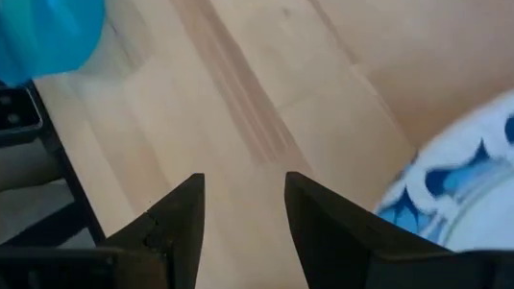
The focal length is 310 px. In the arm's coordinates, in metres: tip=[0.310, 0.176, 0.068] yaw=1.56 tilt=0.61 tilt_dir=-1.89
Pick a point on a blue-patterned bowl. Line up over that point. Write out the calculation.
Blue-patterned bowl: pixel (474, 163)
Spot straight below the gripper: (303, 147)
Gap right in the picture ≈ 0.065 m
Gap up in the picture ≈ 0.010 m (measured parallel to the ground, though from here the point appears below the landing spot)
Picture right, in the arm's axes = (cos(yaw), sin(yaw)) = (cos(1.56), sin(1.56)) = (0.011, 1.000)
Picture up, in the arm's axes = (-sin(yaw), cos(yaw)) = (-1.000, 0.011)
Move = gap right · picture right + gap up · picture up = 0.065 · (0.011, 1.000) + 0.010 · (-1.000, 0.011) = (-0.009, 0.065) m
Goal = tip + move = (0.310, 0.176) + (-0.009, 0.065) = (0.301, 0.241) m
Length of the move = √((-0.009)² + 0.065²) = 0.066 m
Lined up to begin with (within 0.02 m)? 0.066 ≥ 0.02, so no
